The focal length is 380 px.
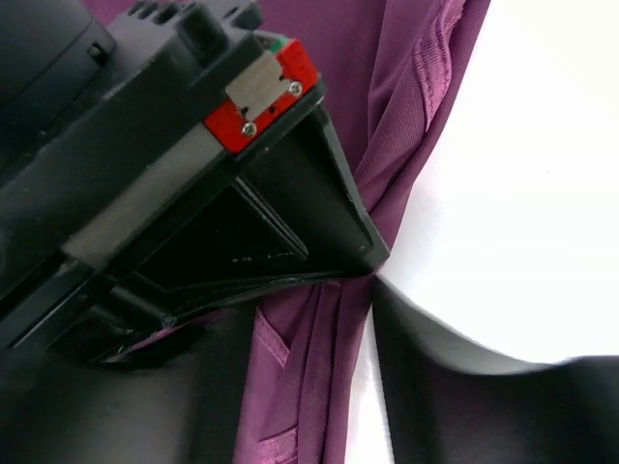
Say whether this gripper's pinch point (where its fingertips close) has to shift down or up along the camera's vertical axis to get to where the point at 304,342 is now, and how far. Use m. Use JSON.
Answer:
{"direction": "down", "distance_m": 0.025}

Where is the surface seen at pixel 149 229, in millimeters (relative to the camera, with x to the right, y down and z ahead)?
(-29, -1, 65)

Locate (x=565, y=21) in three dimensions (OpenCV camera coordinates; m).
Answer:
(0.074, -0.063, 0.111)

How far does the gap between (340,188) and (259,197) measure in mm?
24

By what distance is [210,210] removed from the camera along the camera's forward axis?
0.288ft

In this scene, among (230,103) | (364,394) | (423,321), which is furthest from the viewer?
(364,394)

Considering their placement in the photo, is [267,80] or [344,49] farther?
[344,49]

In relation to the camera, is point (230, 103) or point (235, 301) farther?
point (235, 301)

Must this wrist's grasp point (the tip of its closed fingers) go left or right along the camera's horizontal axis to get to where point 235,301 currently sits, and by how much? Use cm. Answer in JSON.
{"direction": "left", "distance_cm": 2.1}

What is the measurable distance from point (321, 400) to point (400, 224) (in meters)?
0.07

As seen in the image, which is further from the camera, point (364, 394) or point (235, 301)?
point (364, 394)

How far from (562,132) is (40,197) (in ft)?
0.45

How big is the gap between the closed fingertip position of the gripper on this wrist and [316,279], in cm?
2.6

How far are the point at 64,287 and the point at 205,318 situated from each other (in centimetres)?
4.1

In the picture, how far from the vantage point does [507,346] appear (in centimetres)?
14.0

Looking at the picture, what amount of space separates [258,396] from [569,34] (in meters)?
0.17

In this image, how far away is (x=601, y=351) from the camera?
130 mm

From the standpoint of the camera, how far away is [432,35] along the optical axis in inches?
4.39

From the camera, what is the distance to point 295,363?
0.15 meters

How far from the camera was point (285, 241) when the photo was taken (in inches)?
4.17

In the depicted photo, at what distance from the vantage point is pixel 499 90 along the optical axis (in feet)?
0.40

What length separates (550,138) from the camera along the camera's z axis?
0.12 m

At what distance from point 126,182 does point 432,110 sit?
0.10 m

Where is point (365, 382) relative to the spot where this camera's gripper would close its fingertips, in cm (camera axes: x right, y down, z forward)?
(2.3, 4.6, 1.5)

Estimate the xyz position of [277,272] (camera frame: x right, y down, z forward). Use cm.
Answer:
(-1.1, 1.2, 11.4)

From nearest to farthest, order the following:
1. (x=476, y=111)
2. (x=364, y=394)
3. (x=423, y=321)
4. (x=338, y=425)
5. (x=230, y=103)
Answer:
(x=230, y=103) < (x=423, y=321) < (x=476, y=111) < (x=338, y=425) < (x=364, y=394)

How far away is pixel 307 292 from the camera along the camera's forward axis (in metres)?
0.15
